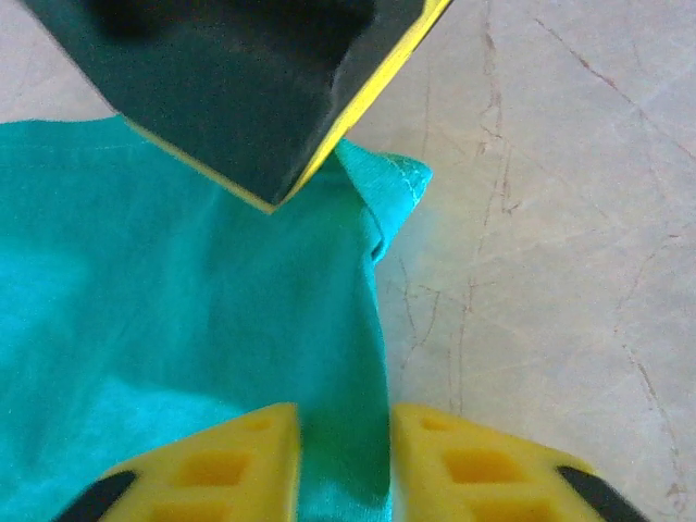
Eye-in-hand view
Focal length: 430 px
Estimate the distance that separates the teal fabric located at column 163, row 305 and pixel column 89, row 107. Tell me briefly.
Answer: Roughly 8.7 cm in a straight line.
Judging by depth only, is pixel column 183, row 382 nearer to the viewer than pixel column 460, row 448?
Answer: no
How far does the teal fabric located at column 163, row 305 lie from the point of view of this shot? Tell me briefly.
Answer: Depth: 11.6 cm.
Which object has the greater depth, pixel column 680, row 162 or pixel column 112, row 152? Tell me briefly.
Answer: Probably pixel column 112, row 152.
